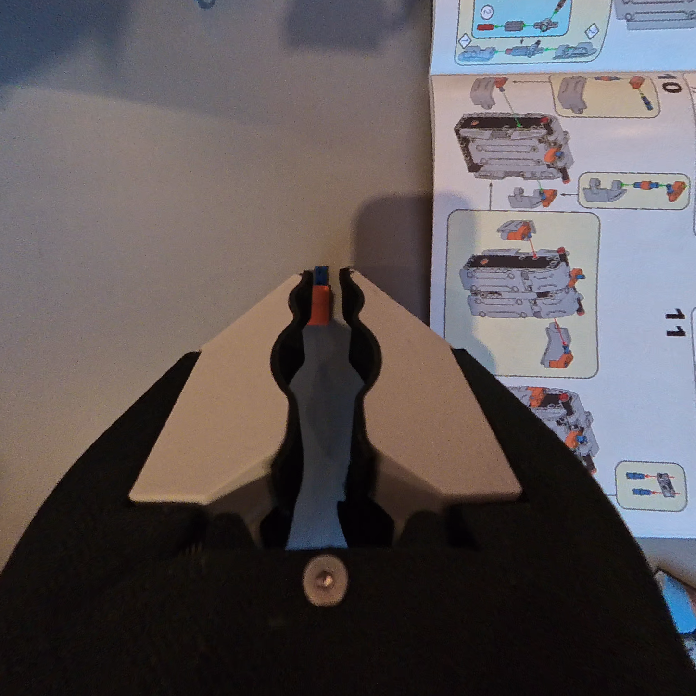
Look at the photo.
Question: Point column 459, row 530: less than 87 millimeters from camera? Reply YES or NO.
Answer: YES

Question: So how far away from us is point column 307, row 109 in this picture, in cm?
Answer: 15.8 centimeters from the camera.

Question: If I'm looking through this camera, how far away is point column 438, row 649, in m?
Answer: Its depth is about 0.049 meters.

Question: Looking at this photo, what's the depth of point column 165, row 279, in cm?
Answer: Roughly 15.8 centimeters.

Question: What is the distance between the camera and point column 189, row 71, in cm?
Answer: Somewhere near 15.7 centimeters.

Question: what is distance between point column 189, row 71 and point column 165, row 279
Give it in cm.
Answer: I get 9.3 centimeters.

